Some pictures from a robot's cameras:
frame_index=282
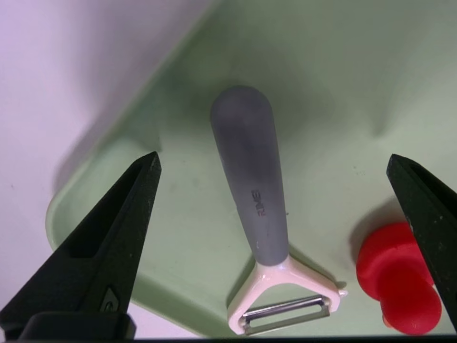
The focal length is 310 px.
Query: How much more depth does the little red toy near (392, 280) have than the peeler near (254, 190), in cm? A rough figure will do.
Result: 2 cm
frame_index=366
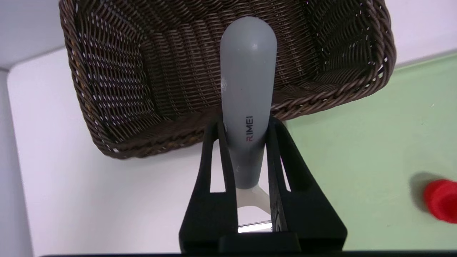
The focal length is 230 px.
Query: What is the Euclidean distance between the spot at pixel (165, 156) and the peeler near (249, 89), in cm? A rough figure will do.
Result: 27 cm
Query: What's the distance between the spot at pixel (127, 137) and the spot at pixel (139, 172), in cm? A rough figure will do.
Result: 9 cm
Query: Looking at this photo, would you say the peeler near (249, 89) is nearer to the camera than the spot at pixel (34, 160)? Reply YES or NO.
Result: YES
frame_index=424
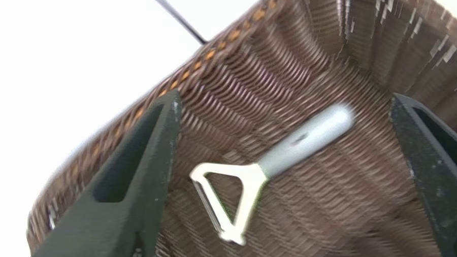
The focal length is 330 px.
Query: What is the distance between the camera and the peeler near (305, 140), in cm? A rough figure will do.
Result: 27 cm
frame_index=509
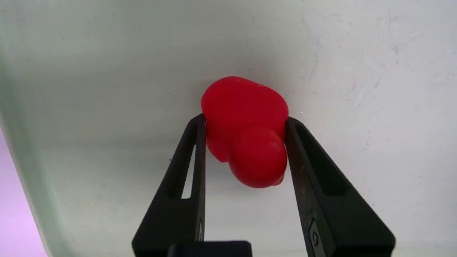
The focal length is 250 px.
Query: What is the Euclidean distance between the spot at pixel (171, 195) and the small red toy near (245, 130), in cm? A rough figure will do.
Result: 5 cm
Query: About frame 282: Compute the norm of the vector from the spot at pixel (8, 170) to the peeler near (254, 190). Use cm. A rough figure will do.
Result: 11 cm
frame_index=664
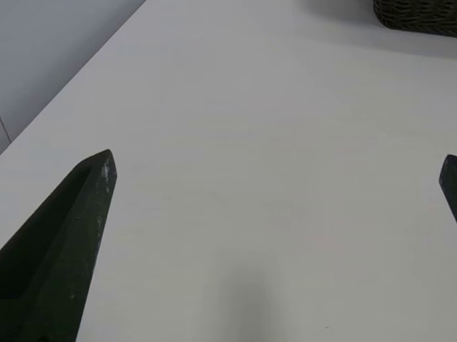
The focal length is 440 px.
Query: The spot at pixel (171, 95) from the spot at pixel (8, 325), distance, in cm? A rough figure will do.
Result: 30 cm
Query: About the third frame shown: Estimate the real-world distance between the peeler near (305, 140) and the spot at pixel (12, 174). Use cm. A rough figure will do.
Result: 21 cm
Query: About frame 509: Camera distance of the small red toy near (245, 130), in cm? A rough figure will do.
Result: 12 cm
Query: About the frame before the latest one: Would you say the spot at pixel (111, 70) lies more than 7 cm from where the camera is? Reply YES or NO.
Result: YES
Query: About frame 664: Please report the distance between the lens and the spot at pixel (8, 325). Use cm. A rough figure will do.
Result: 7 cm
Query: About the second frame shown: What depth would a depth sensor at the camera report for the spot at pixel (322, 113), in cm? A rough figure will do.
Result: 29 cm
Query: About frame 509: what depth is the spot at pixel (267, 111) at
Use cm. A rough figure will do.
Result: 13 cm
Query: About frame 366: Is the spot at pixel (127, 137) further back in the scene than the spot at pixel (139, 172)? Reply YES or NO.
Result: NO
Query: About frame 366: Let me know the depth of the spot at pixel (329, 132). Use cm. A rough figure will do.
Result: 29 cm
